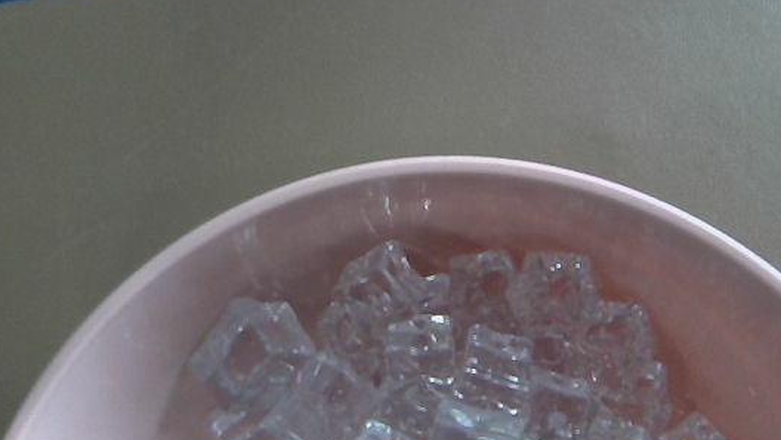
If this image were split down the middle into two tiles, which tile would hold the part of the pink bowl seen at (755,354), left or right?

right

What sign is the ice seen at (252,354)'s horizontal offset from centre if leftward counts as positive, positive or negative?

positive

